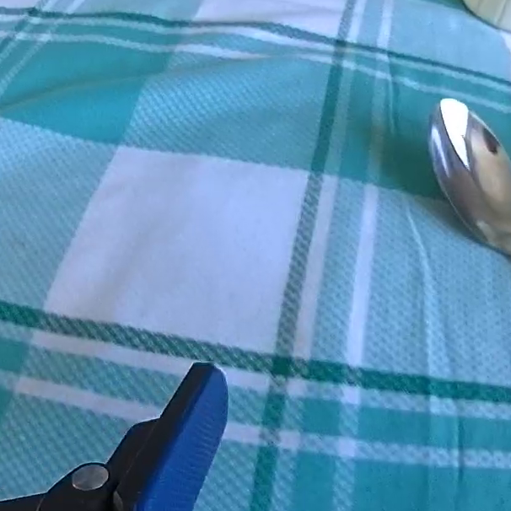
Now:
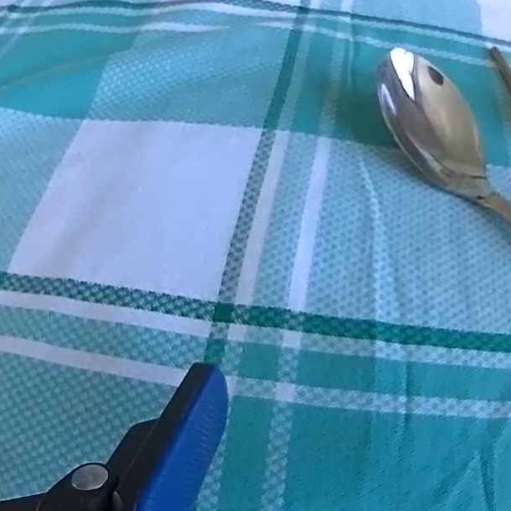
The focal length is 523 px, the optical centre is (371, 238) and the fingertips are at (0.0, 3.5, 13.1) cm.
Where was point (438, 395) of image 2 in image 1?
[488, 448]
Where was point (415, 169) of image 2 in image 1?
[460, 223]
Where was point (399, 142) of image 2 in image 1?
[448, 197]
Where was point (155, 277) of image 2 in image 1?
[209, 326]
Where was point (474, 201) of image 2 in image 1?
out of view
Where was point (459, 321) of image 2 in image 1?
[504, 377]
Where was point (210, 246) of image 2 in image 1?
[264, 295]
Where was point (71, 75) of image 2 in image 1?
[102, 94]
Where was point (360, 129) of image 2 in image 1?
[405, 178]
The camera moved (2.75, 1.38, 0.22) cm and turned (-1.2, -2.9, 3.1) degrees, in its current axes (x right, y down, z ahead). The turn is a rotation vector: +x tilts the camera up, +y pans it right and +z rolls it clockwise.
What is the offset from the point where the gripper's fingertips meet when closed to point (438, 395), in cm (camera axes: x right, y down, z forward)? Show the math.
In image 1: (488, 448)
Lens distortion: too large to triangulate
Depth by eye ≈ 14.6 cm
Right of the camera ≈ 2.0 cm
Down from the camera ≈ 4.6 cm
From the fingertips = (right, down, depth) - fingertips = (2.0, 4.6, 14.6) - (0.0, 3.5, 13.1) = (2.0, 1.1, 1.5) cm
Between the fingers? maybe
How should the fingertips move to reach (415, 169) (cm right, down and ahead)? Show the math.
In image 1: (460, 223)
Lens distortion: small
Corrected for the turn = (460, 223) rotated by (1.2, 2.9, -3.1) degrees = (486, 206)
Disparity in x = 486 - 415 = 71 px
Pixels from centre = 486 - 371 = 115 px
Depth = (focal length * move right - pixels from centre * move ahead) / disparity = (523 * 2.75 - 115 * 0.22) / 71 = (1438.25 - 25.3) / 71 = 1412.95 / 71 = 19.9 cm
Right of the camera = (x - centre x) * depth / focal length = (415 - 371) * 19.9 / 523 = 1.7 cm
Down from the camera = (y - centre y) * depth / focal length = (169 - 238) * 19.9 / 523 = -2.6 cm
From the fingertips = (right, down, depth) - fingertips = (1.7, -2.6, 19.9) - (0.0, 3.5, 13.1) = (1.7, -6.1, 6.8) cm
Between the fingers? no
